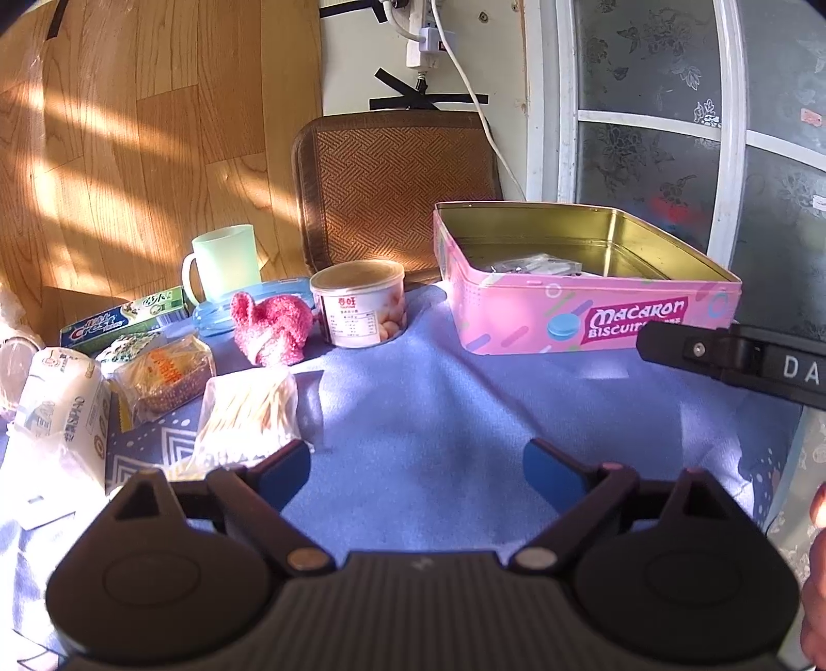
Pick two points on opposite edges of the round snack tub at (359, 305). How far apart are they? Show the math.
True size ≈ 7.9 cm
Opposite edges: (317, 307), (406, 301)
Size in pixels = √((406 - 317)² + (307 - 301)²) = 89 px
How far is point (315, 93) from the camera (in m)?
0.447
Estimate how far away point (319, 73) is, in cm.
43.3
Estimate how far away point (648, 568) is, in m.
0.050
